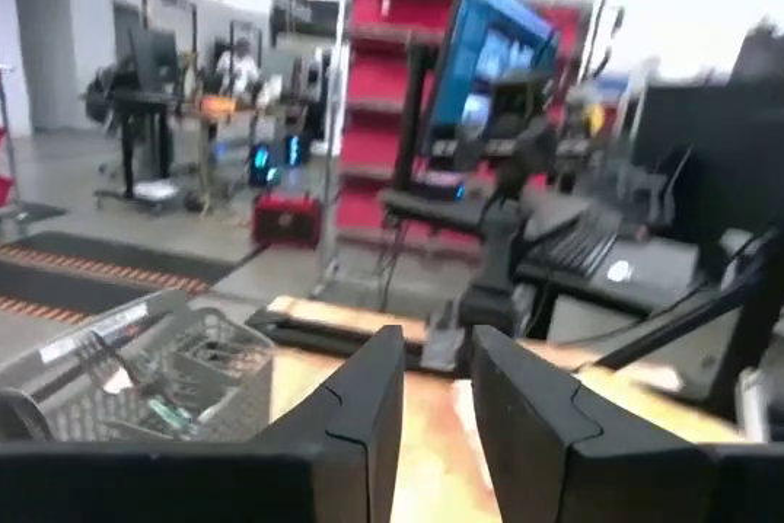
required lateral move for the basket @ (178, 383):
left
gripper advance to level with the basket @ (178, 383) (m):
0.302
